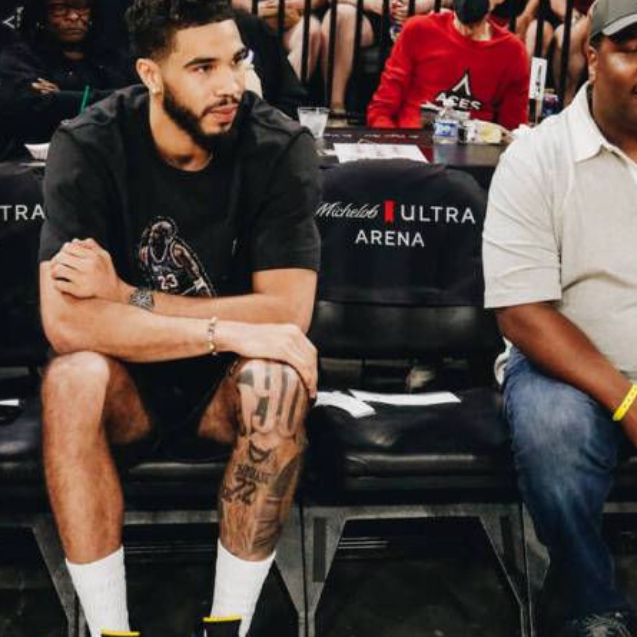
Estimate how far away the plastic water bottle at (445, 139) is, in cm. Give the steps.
Edges: (450, 110), (439, 163)
Real size ≈ 19.2 cm
Size in pixels = sqrt((450 - 439)^2 + (163 - 110)^2) = 54 px
Focal length ≈ 1270 px
Distance = focal length * real size / size in pixels = 1270 * 19.2 / 54 = 451.6 cm
